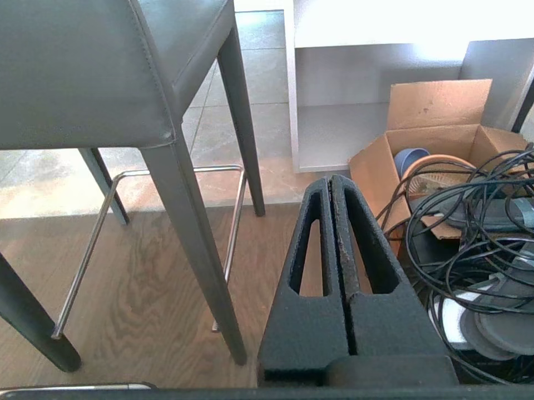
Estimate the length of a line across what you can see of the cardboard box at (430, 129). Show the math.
Actual span ≈ 36.3 cm
Edge pixels: (349, 166), (484, 105)
Apparent span = √((484 − 349)² + (166 − 105)²) = 148 px
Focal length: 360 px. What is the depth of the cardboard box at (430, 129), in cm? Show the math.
Depth = focal length × actual span / apparent span = 360 × 36.3 / 148 = 88.3 cm
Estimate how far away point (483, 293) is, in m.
0.47
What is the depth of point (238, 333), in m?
0.67
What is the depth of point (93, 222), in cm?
103.9
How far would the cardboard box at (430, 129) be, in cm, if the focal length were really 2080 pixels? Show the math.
Depth = focal length × actual span / apparent span = 2080 × 36.3 / 148 = 510.2 cm
